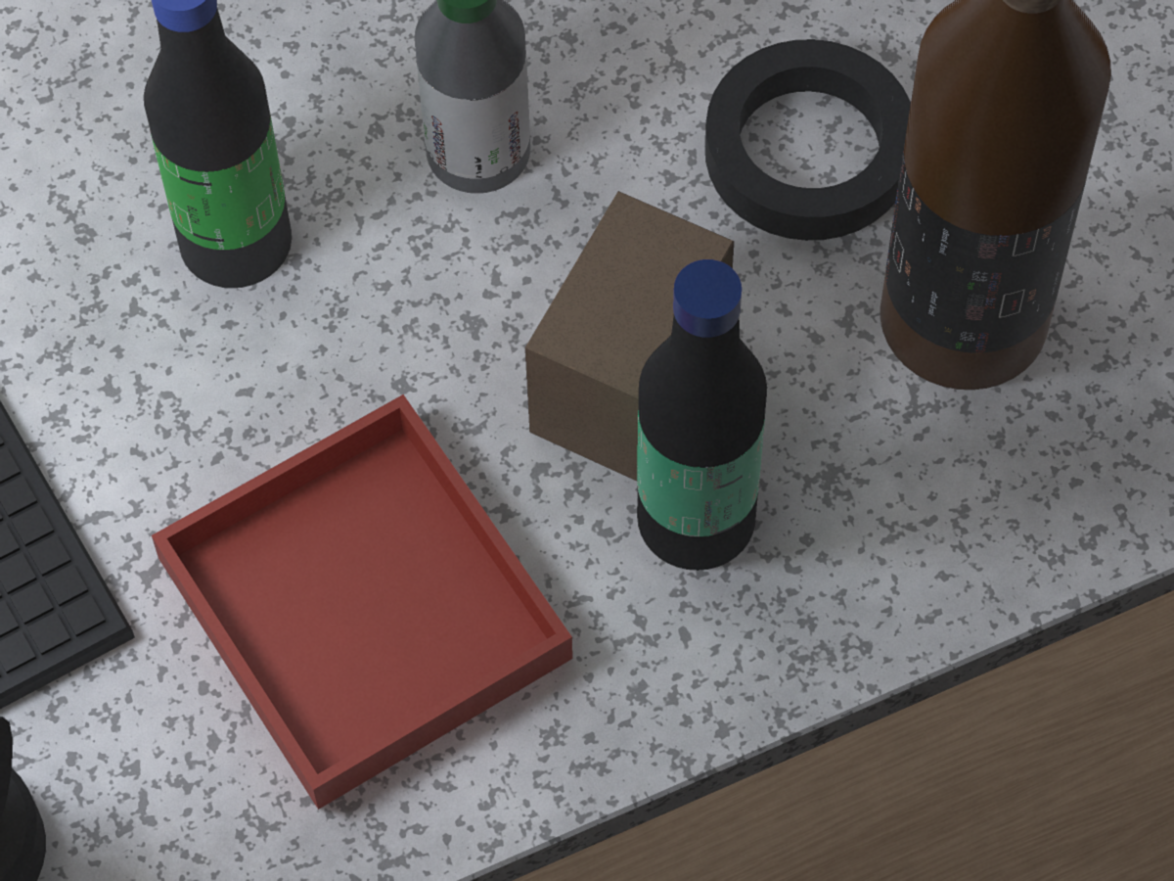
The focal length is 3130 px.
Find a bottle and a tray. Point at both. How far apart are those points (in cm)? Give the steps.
Bottle: pixel (700, 427), depth: about 143.8 cm
Tray: pixel (362, 599), depth: about 156.0 cm
Difference across the image: about 18.5 cm
Depth difference = 156.0 - 143.8 = 12.2 cm
Distance = sqrt(difference across the image^2 + depth difference^2) = sqrt(18.5^2 + 12.2^2) = 22.2 cm
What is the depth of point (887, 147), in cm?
165.3
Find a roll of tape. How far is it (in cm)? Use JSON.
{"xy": [806, 74], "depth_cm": 168.3}
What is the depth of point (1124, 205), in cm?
166.4
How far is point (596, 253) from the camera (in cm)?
154.7
